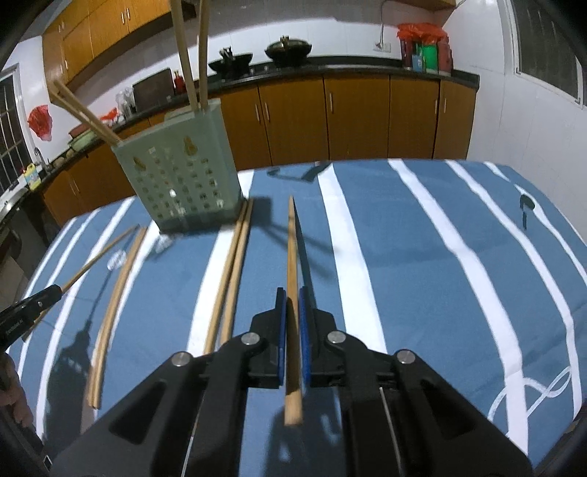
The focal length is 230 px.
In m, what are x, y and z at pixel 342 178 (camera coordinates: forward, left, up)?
(0.329, -0.077, 0.093)

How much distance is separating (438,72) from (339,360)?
2082 millimetres

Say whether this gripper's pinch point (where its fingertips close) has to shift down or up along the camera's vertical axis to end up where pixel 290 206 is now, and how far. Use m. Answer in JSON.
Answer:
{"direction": "up", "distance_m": 0.076}

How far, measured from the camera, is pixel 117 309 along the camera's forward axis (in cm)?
19.6

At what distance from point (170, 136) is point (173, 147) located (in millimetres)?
13

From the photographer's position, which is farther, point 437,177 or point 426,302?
point 437,177

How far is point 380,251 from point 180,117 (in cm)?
24.3

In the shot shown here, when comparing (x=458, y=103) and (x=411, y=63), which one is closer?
(x=458, y=103)

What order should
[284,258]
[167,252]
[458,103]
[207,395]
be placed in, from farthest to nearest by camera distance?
1. [458,103]
2. [167,252]
3. [284,258]
4. [207,395]

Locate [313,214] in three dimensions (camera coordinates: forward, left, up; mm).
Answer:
(272, -26, 30)

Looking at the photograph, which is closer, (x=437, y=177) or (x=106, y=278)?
(x=106, y=278)

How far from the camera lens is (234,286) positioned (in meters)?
0.203

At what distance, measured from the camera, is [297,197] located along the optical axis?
0.304 meters

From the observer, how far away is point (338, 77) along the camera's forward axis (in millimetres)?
1045

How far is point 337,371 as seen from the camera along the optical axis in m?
0.061

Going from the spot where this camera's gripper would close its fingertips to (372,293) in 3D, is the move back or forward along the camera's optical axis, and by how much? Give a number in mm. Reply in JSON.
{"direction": "forward", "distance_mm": 54}

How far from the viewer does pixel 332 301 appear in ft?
0.603

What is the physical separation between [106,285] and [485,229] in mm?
511

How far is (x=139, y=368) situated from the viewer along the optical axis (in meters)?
0.146

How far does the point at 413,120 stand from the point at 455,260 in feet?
4.734

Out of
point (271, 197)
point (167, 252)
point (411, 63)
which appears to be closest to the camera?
point (167, 252)

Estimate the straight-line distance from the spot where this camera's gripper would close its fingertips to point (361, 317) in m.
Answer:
0.073

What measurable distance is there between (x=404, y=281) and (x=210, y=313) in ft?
0.587

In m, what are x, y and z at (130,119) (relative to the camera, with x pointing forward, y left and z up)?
(1.143, 1.161, 0.861)

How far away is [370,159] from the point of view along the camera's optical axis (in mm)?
1420

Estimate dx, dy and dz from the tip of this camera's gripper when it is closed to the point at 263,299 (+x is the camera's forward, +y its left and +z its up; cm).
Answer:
(6.5, 2.6, -1.7)

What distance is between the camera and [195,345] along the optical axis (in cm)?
16.5
